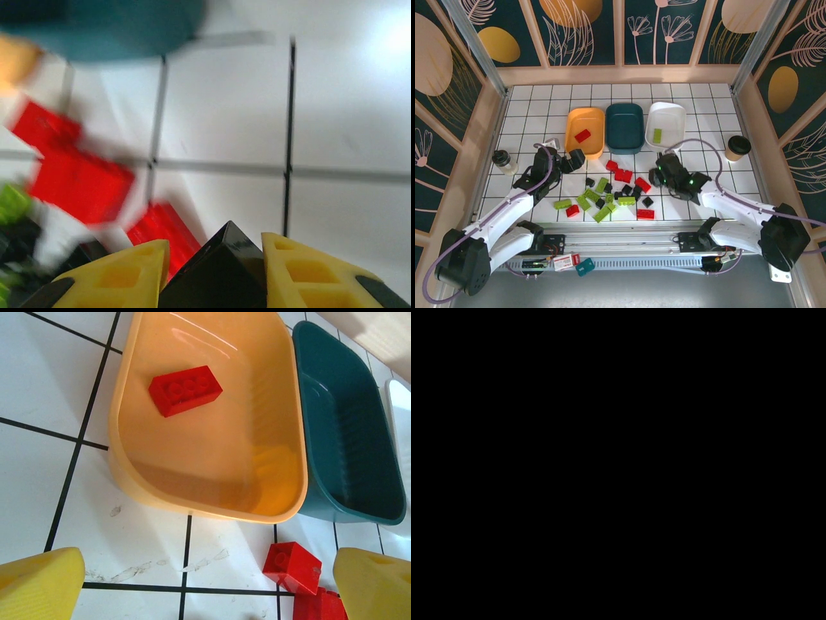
**Question:** Work out where to send the fingers, relative to themselves, to reach the red lego at column 292, row 566. Measure in mm. Reply in plain English.
**Answer:** Move the gripper 75 millimetres to the right, 103 millimetres down and 91 millimetres forward.

